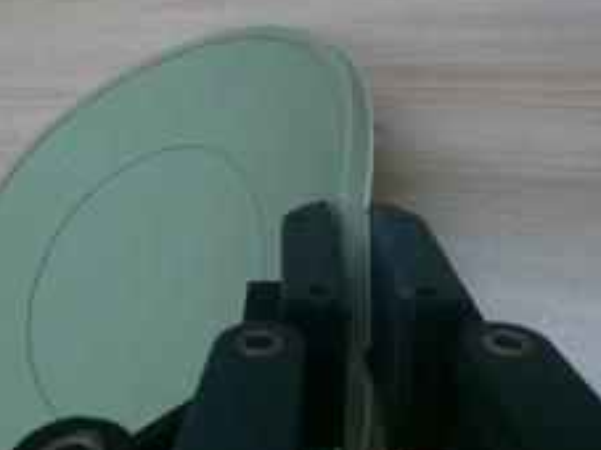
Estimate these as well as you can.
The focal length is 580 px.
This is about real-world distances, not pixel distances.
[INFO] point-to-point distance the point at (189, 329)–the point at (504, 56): 11 cm
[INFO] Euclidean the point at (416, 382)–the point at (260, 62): 11 cm
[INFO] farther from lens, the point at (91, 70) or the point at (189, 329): the point at (91, 70)
